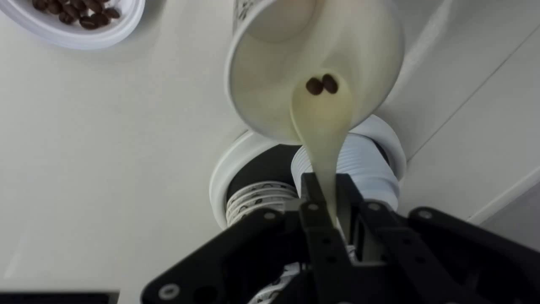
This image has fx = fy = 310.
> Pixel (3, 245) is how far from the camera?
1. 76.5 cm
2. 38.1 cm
2. 38.1 cm
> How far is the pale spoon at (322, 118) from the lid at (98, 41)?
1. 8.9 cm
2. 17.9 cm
2. 17.9 cm
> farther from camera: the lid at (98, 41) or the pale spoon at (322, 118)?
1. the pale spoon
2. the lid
2. the lid
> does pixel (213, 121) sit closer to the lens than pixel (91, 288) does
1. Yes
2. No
1. Yes
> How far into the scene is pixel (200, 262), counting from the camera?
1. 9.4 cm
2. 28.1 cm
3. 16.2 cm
1. 9.4 cm
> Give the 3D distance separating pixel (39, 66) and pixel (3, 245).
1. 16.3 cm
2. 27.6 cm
2. 27.6 cm
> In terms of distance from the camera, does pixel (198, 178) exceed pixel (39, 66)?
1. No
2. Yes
2. Yes
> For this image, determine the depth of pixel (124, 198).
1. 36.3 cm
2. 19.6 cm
1. 36.3 cm
